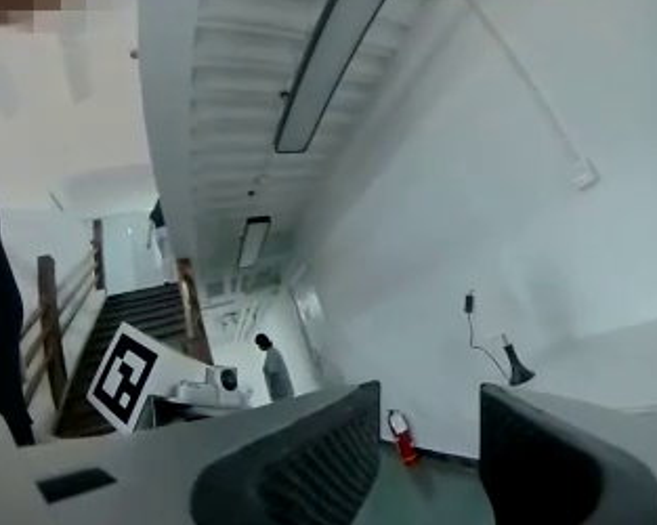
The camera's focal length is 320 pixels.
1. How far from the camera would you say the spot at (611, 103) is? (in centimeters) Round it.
Depth: 69 cm.
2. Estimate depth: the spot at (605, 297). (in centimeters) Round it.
86 cm or so.
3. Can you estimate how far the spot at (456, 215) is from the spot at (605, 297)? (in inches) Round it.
approx 33 in
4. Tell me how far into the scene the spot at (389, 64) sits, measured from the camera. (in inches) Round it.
Looks like 68 in.
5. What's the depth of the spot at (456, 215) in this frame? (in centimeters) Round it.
The camera is 150 cm from the spot at (456, 215).
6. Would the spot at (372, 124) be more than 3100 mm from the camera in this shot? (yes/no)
No.
